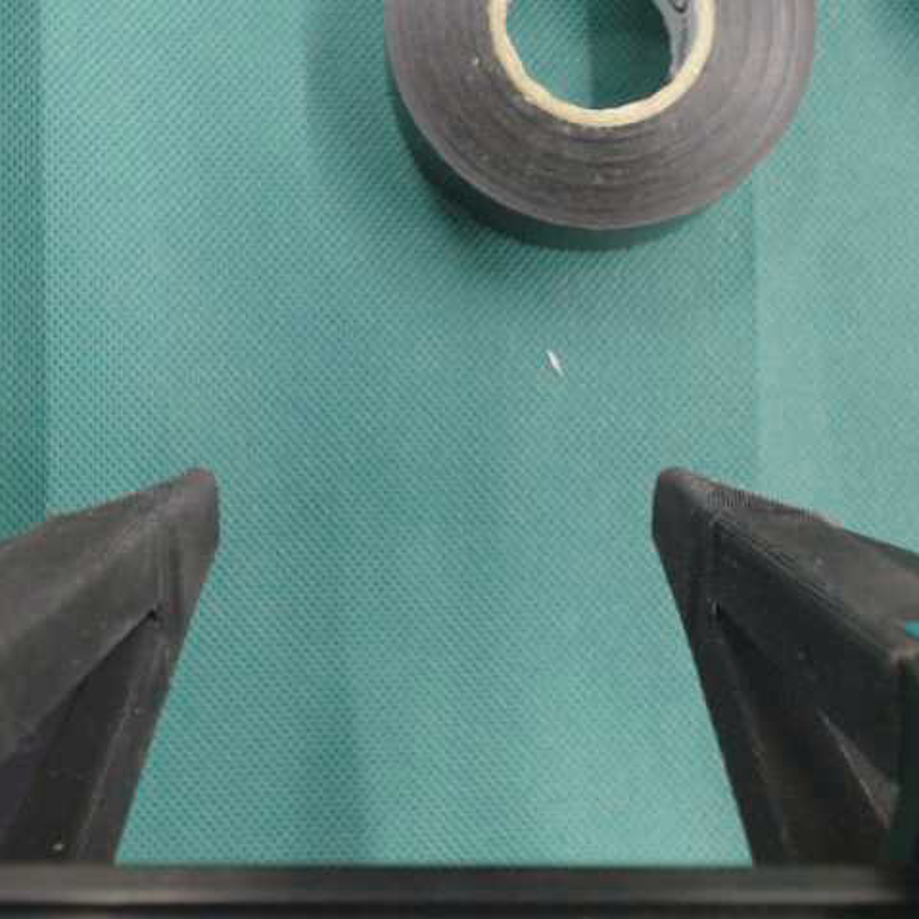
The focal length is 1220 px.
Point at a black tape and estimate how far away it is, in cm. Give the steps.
Location: (574, 177)
Opposite edges: (403, 123), (789, 123)
Size in the image = 789 - 403 = 386 px
Real size: about 6.3 cm
Distance = focal length * real size / size in the image = 1220 * 6.3 / 386 = 19.9 cm
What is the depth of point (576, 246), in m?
0.210
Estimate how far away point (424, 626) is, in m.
0.209
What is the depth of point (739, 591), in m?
0.130
